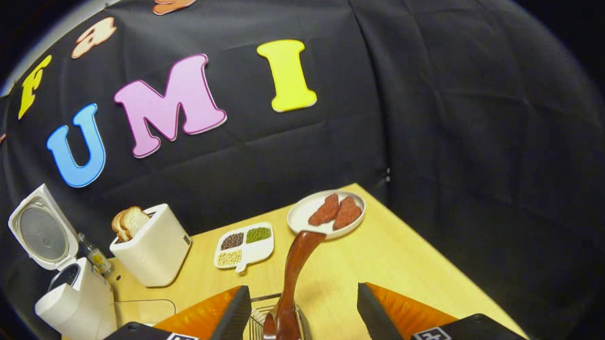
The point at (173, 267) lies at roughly 41.7cm from the camera.
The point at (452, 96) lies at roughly 52.5cm from the camera.
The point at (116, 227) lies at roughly 36.2cm from the camera.
